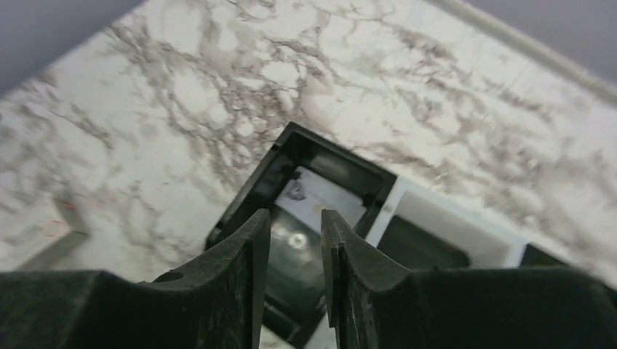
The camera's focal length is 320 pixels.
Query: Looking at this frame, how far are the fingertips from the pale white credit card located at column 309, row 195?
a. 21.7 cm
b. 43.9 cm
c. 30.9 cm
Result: a. 21.7 cm
